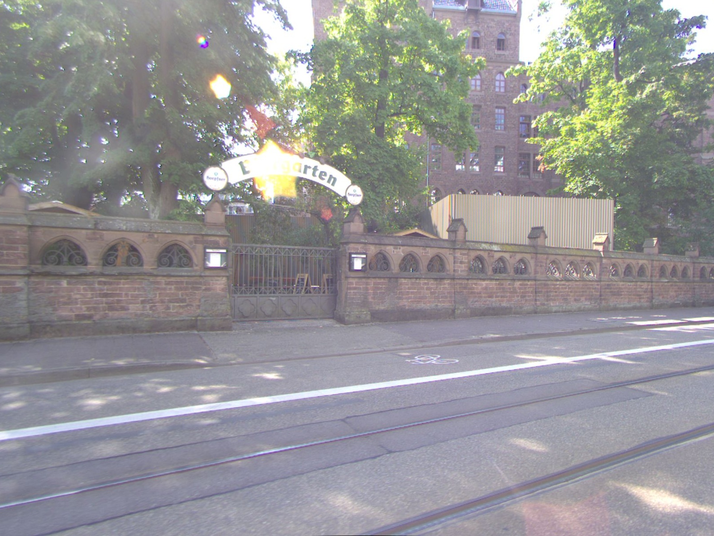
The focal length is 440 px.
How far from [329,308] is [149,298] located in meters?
4.40

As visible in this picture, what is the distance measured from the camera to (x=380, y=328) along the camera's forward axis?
1037 centimetres

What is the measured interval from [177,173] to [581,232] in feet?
53.9

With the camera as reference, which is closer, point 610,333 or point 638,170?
point 610,333

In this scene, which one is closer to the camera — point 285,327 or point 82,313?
point 82,313

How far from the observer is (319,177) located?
36.4ft

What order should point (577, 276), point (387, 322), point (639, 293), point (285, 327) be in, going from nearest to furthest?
point (285, 327)
point (387, 322)
point (577, 276)
point (639, 293)

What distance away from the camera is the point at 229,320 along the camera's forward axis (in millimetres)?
10106

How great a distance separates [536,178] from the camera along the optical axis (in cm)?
4101

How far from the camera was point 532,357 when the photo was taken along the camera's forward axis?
7.57m

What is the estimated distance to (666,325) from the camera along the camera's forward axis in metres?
12.6

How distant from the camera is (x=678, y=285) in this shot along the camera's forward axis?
63.1 feet

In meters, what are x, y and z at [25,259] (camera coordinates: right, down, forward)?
(-6.08, -0.15, 8.25)

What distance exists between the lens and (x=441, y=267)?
13.0 metres

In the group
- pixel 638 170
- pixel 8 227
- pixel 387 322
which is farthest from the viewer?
pixel 638 170

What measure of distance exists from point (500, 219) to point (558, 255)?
4.05m

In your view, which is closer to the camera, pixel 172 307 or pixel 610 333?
pixel 172 307

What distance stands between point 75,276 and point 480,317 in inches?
392

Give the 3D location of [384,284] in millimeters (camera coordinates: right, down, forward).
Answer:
(769, 439, 11880)

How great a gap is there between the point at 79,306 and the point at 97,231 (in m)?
1.43

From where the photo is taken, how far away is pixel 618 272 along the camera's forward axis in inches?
670

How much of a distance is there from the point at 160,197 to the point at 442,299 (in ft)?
27.0

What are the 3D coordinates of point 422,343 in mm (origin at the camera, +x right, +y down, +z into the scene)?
(1390, 1531, 9188)
